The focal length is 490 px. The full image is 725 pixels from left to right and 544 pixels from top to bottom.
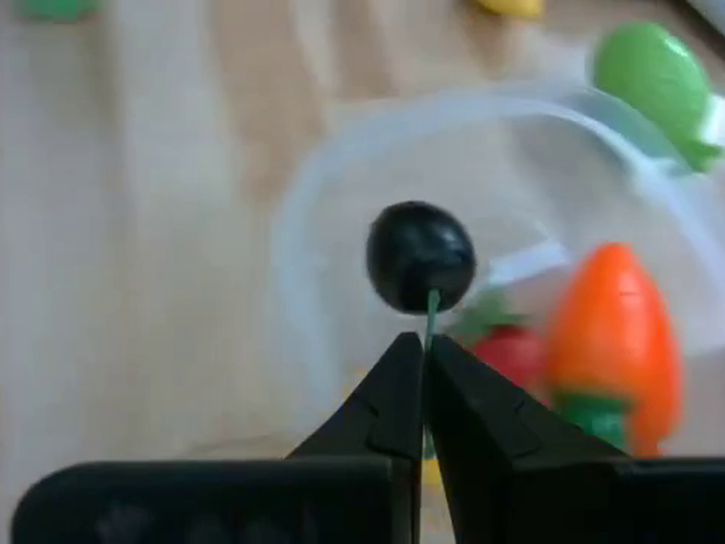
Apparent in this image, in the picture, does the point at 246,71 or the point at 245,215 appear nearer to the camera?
the point at 245,215

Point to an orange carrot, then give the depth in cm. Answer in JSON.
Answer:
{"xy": [610, 346], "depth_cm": 16.4}

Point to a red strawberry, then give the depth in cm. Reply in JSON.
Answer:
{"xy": [515, 358], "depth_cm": 17.2}

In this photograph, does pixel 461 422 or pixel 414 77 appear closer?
pixel 461 422

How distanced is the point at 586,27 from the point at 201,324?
0.279m

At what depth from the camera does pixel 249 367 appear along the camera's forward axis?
18.7cm

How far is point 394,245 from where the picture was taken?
119 mm

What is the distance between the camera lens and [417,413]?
2.78 inches

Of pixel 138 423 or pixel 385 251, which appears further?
pixel 138 423

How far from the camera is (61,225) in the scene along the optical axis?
198 mm

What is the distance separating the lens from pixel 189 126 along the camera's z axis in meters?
0.223

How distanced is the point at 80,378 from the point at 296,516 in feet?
0.564

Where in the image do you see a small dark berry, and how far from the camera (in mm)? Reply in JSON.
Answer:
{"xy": [422, 259], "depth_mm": 116}

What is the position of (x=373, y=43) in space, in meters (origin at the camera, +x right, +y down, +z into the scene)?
(0.006, -0.120, 0.258)

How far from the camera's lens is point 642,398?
0.520 feet

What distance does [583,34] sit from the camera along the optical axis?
0.288 m

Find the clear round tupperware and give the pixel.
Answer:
(304,227)

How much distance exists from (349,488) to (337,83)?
9.28 inches

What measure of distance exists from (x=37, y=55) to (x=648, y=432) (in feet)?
0.957

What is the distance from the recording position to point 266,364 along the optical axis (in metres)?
0.189

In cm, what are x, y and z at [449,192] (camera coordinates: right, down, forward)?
(4.1, -3.7, 22.9)
